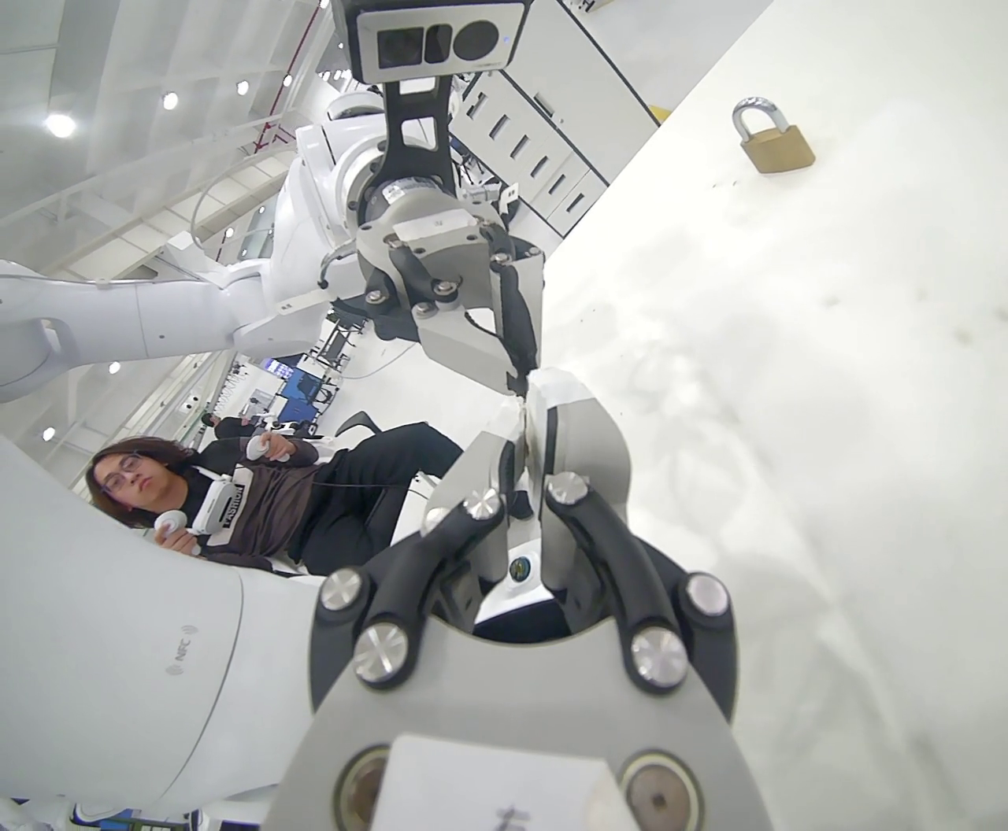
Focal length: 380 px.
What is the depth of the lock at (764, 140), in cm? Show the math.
Physical size ~ 3.5 cm
Edge pixels: (745, 153), (789, 124)
Size in the image = sqrt((789 - 745)**2 + (153 - 124)**2) = 53 px
Depth = focal length * physical size / size in the image = 380 * 3.5 / 53 = 25.1 cm
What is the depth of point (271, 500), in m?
1.318
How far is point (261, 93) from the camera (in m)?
5.018
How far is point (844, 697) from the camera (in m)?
0.133
